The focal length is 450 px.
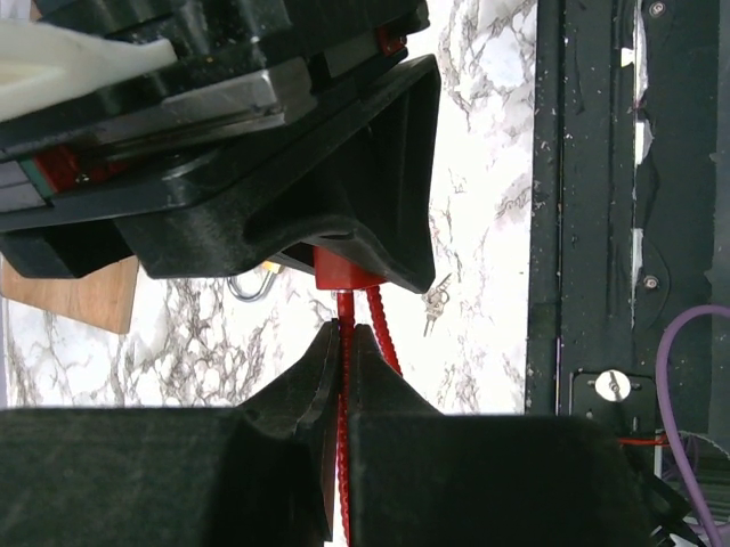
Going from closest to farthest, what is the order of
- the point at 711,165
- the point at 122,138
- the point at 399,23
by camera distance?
the point at 122,138 < the point at 399,23 < the point at 711,165

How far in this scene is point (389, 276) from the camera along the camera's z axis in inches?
5.61

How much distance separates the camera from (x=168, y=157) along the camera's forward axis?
0.215ft

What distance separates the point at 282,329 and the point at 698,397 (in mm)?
414

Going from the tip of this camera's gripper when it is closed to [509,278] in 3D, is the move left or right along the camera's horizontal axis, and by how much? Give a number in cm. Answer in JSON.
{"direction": "right", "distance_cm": 14.5}

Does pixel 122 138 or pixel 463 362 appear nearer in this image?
pixel 122 138

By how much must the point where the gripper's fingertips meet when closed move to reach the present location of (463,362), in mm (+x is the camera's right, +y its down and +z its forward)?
(104, 67, 306)

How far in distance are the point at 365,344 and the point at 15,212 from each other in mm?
80

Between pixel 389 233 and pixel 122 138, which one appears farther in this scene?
pixel 389 233

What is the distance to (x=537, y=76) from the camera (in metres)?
0.42

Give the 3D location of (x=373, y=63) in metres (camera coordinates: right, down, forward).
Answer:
(0.001, -0.053, 0.109)

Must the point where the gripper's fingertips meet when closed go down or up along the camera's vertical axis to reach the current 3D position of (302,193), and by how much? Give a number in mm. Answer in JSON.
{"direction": "up", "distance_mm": 36}

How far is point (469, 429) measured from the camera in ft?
0.11

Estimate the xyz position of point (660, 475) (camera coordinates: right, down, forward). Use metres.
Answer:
(0.269, 0.181, 0.405)

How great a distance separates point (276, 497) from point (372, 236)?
73mm

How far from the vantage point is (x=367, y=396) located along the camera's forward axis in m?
0.09

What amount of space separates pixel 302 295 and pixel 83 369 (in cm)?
34.6

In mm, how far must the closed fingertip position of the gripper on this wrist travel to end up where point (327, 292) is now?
347

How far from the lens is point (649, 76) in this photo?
396 mm

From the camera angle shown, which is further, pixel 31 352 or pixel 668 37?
pixel 31 352

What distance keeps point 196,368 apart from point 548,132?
475 mm

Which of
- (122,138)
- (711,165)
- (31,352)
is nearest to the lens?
(122,138)

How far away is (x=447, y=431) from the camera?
0.03m

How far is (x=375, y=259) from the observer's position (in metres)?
0.13

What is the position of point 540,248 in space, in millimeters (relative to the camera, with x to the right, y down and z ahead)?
(167, -29, 433)

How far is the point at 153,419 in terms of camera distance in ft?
0.11

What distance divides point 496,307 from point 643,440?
17.7cm
